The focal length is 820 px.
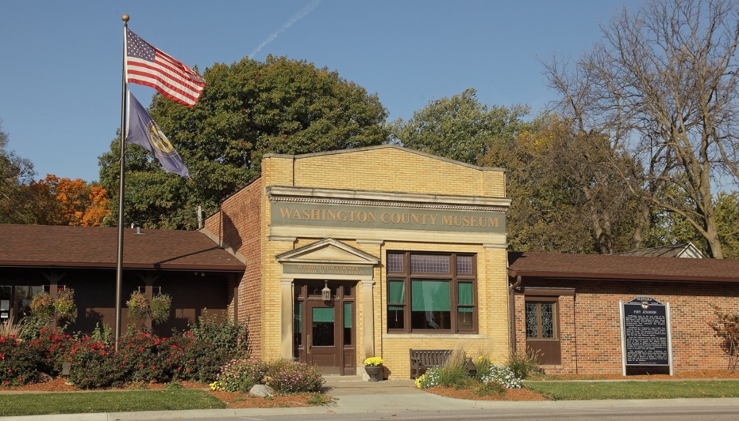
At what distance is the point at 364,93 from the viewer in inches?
1796

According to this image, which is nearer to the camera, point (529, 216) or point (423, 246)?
point (423, 246)

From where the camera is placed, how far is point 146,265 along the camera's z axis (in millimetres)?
23219

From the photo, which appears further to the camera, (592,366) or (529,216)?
(529,216)

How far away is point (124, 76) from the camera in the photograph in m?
20.4

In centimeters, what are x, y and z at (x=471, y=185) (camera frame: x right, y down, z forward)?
(313, -78, 2516)

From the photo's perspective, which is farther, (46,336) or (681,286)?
(681,286)

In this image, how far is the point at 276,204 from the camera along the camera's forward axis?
2284 centimetres

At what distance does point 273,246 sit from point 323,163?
2886 mm

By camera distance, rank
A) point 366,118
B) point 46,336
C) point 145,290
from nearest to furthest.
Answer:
point 46,336, point 145,290, point 366,118

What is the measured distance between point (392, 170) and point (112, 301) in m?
9.12

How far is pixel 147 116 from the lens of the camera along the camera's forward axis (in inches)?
821

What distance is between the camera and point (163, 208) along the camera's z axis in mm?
40562

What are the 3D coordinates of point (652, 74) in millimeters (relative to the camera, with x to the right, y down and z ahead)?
(12784, -6150, 37156)

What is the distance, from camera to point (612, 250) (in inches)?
1769

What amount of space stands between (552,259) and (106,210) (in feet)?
108

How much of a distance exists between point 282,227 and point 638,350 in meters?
11.9

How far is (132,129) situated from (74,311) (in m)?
5.88

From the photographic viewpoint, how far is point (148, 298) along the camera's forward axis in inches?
923

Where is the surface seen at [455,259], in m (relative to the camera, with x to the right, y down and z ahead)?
(2.58, 1.46, 24.70)

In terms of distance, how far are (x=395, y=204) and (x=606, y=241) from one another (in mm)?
25728

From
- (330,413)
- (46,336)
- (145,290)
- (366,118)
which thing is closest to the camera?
(330,413)

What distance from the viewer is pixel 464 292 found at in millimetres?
24703
